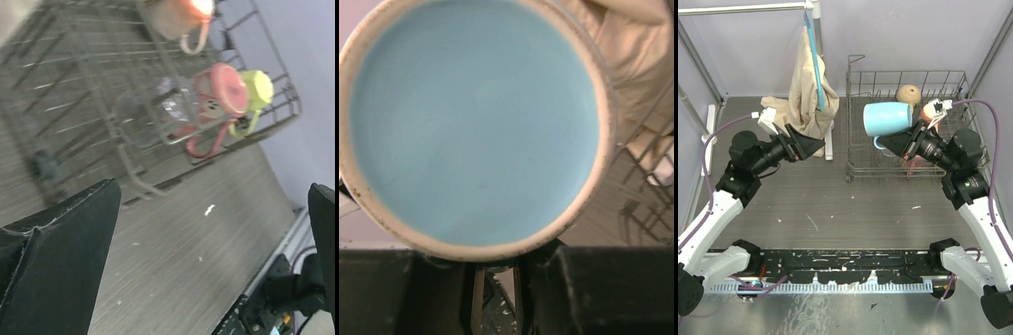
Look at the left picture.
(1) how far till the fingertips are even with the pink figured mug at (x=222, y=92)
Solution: 10.9 inches
